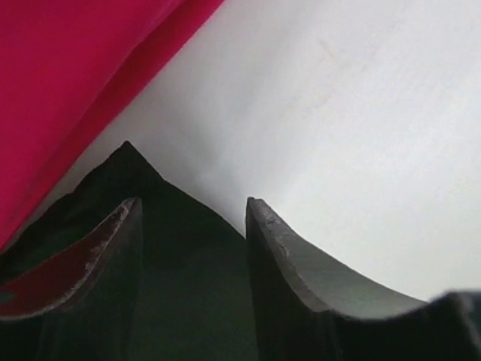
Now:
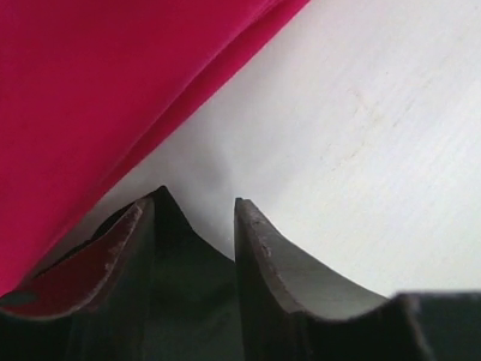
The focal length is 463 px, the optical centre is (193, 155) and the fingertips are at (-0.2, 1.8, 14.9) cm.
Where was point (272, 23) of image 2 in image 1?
out of view
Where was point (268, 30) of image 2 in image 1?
out of view
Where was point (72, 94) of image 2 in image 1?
[44, 51]
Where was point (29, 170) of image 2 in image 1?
[8, 124]
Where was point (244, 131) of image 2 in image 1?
[217, 84]
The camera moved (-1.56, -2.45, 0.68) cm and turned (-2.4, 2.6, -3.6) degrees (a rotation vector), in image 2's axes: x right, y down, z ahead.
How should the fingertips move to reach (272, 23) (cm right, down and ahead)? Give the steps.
Match in image 1: out of view, so can't triangulate
Estimated depth ≈ 15.2 cm
Right of the camera = (x − centre x) × depth ÷ focal length = (272 − 193) × 15.2 ÷ 463 = 2.6 cm
Down from the camera = (y − centre y) × depth ÷ focal length = (23 − 155) × 15.2 ÷ 463 = -4.3 cm
Offset = (right, down, depth) − fingertips = (2.6, -4.3, 15.2) − (-0.2, 1.8, 14.9) = (2.8, -6.1, 0.3) cm
Is that point where the fingertips would close? no
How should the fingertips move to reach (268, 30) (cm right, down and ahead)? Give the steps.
Match in image 1: out of view, so can't triangulate
Estimated depth ≈ 15.3 cm
Right of the camera = (x − centre x) × depth ÷ focal length = (268 − 193) × 15.3 ÷ 463 = 2.5 cm
Down from the camera = (y − centre y) × depth ÷ focal length = (30 − 155) × 15.3 ÷ 463 = -4.1 cm
Offset = (right, down, depth) − fingertips = (2.5, -4.1, 15.3) − (-0.2, 1.8, 14.9) = (2.7, -5.9, 0.4) cm
Is that point where the fingertips would close? no
